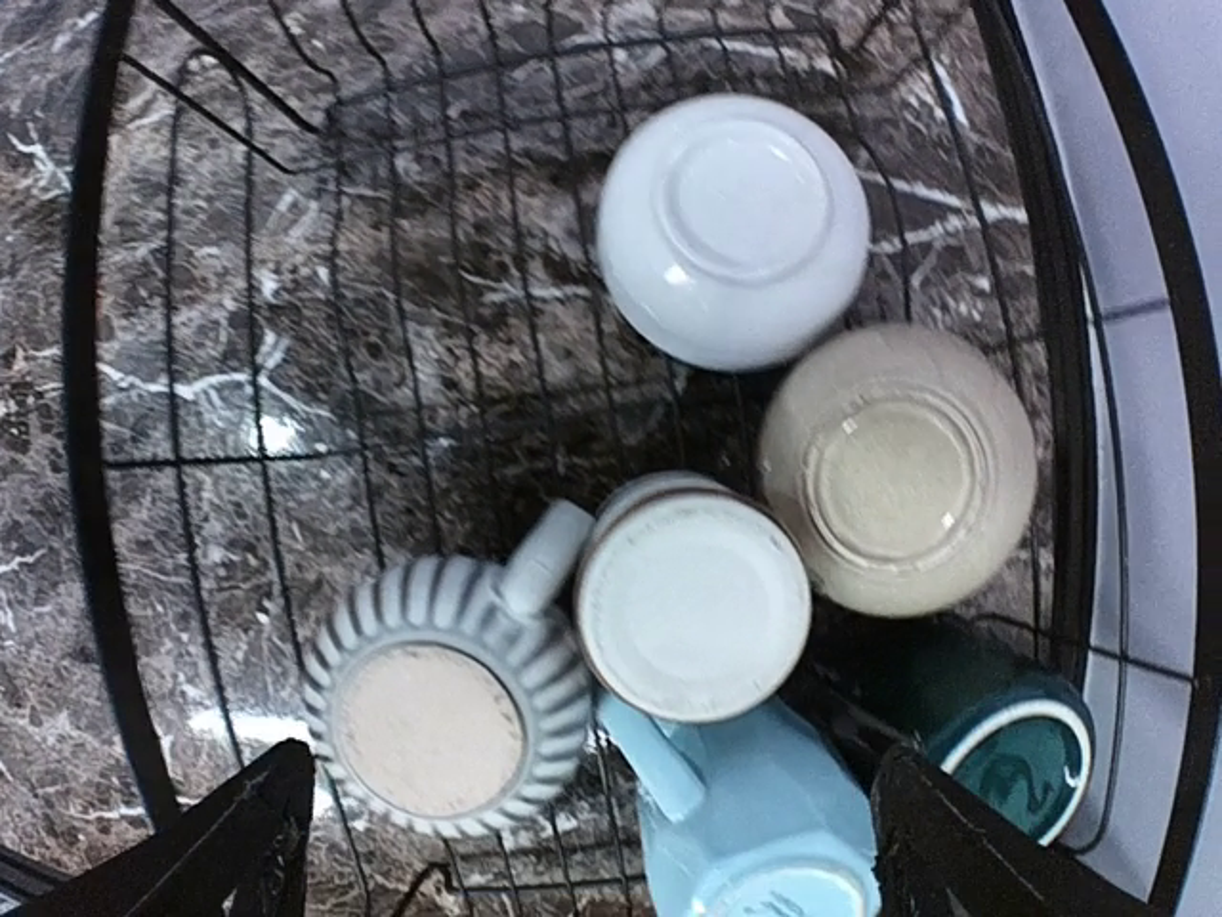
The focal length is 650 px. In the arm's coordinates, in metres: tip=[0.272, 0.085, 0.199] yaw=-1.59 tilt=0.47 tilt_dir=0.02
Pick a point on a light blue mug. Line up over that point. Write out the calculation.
Light blue mug: at (757, 830)
Where the gripper would land: (602, 653)
Gap right in the image: about 0.043 m
Gap up in the image: about -0.048 m
Image right, in the arm's axes = (cos(yaw), sin(yaw)) = (cos(-1.59), sin(-1.59)) = (-0.019, -1.000)
Image up, in the arm's axes = (-sin(yaw), cos(yaw)) = (1.000, -0.019)
Move = gap right * image right + gap up * image up = 0.043 * (-0.019, -1.000) + (-0.048) * (1.000, -0.019) = (-0.049, -0.042) m
Target = tip + move = (0.272, 0.085) + (-0.049, -0.042) = (0.223, 0.043) m
Length of the move = sqrt((-0.049)^2 + (-0.042)^2) = 0.065 m
Lined up before the move (within 0.02 m)? 0.065 >= 0.02, so no
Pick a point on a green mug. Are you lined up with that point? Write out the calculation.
Green mug: at (999, 721)
Where the gripper would land: (602, 653)
Gap right in the image: about 0.125 m
Gap up in the image: about -0.028 m
Image right, in the arm's axes = (cos(yaw), sin(yaw)) = (cos(-1.59), sin(-1.59)) = (-0.019, -1.000)
Image up, in the arm's axes = (-sin(yaw), cos(yaw)) = (1.000, -0.019)
Move = gap right * image right + gap up * image up = 0.125 * (-0.019, -1.000) + (-0.028) * (1.000, -0.019) = (-0.030, -0.124) m
Target = tip + move = (0.272, 0.085) + (-0.030, -0.124) = (0.242, -0.039) m
Length of the move = sqrt((-0.030)^2 + (-0.124)^2) = 0.128 m
Lined up (within 0.02 m)? 0.128 >= 0.02, so no
